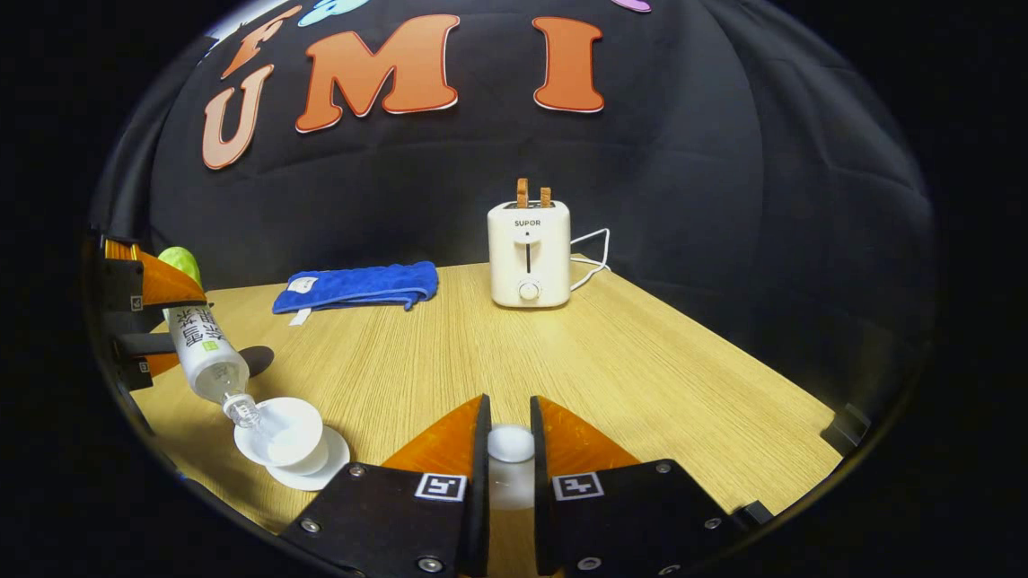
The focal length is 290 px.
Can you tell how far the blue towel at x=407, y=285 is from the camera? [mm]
Looks like 543 mm.
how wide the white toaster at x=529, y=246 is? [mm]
I'd estimate 130 mm.
